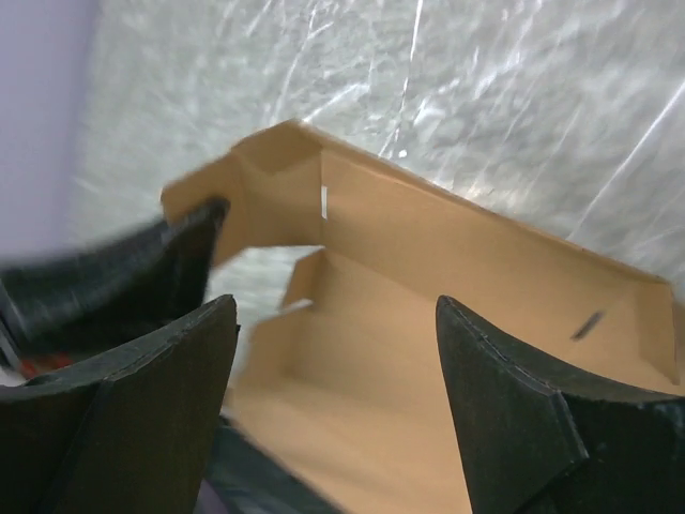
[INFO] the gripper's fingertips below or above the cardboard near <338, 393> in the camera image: above
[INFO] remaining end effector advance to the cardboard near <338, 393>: 5.6 centimeters
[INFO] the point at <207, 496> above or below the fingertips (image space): below
